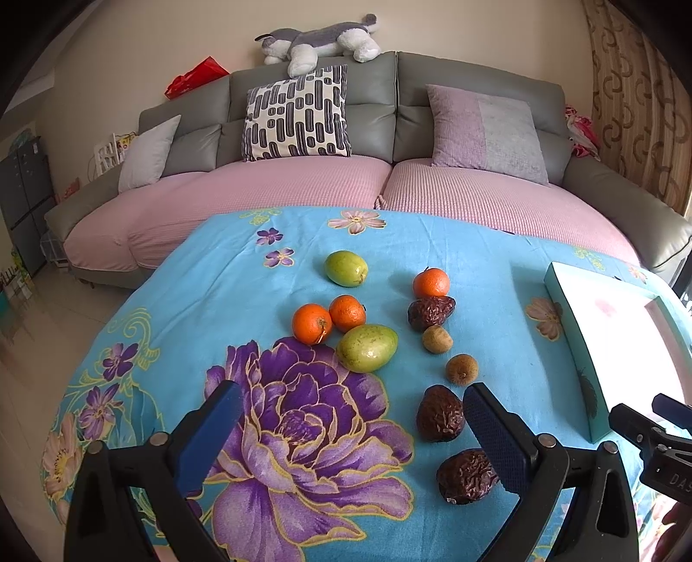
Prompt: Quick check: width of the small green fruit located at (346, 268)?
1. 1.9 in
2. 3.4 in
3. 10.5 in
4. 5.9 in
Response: 1

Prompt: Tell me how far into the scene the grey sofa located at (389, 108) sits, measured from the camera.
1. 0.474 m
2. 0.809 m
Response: 2

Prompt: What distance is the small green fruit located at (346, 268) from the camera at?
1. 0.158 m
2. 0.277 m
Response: 2

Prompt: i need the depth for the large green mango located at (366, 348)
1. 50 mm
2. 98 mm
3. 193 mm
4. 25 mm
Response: 3

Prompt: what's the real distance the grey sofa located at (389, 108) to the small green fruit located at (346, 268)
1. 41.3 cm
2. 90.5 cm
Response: 2

